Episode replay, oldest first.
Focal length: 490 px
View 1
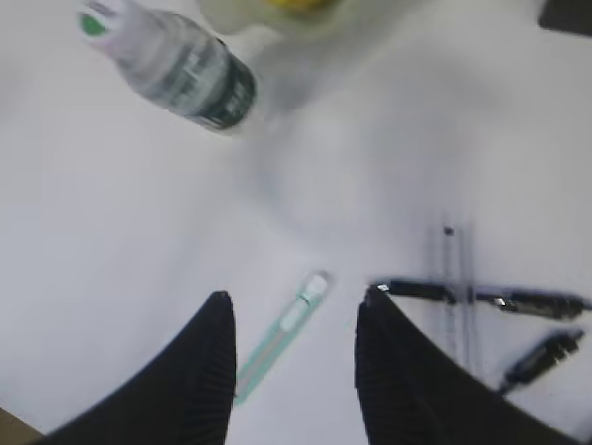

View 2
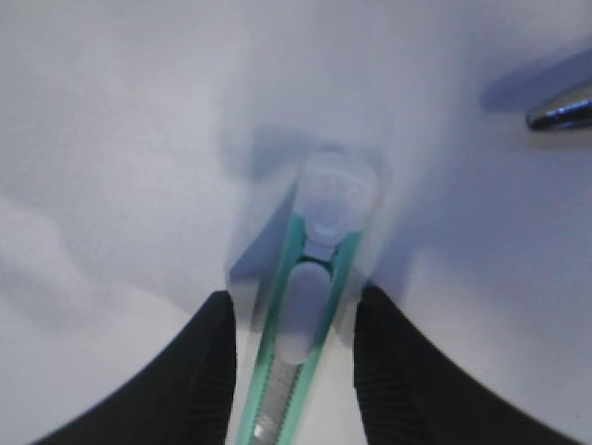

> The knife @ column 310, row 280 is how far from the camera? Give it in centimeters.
10.6
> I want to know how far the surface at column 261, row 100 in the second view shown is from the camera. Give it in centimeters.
10.1
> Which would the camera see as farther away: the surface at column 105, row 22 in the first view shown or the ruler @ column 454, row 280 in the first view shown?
ruler @ column 454, row 280 in the first view shown
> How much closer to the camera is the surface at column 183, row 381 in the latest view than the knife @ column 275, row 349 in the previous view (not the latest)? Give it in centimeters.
31.2
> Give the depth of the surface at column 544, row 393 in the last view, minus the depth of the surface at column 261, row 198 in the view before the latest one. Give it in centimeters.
-27.5
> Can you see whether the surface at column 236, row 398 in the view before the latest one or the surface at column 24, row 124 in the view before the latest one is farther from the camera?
surface at column 24, row 124 in the view before the latest one
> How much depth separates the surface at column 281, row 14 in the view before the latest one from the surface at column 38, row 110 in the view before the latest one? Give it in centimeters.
10.1
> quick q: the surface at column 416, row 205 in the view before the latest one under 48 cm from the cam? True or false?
True.
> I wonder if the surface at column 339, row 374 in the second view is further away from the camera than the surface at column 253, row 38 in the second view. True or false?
True.
